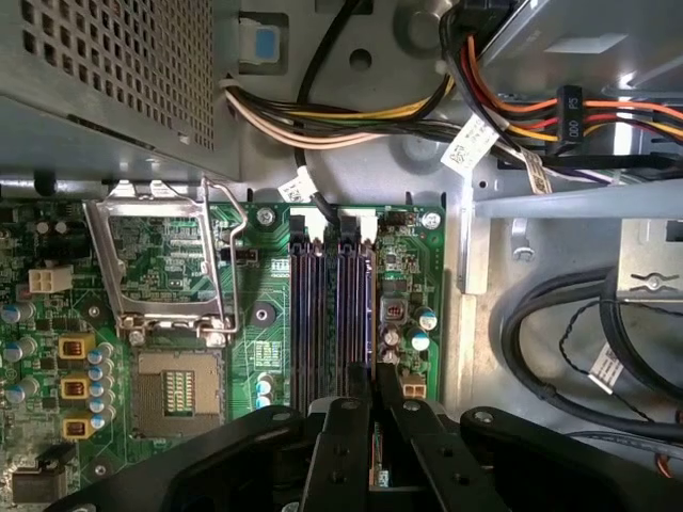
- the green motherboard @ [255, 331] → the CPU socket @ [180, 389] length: 4.4 cm.
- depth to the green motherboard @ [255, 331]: 18.9 cm.
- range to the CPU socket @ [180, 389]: 19.1 cm.
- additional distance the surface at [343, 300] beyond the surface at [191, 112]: 5.0 cm.
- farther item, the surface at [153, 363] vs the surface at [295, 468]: The surface at [153, 363].
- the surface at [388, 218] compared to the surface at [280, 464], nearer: The surface at [280, 464].
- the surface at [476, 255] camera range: 19.3 cm.
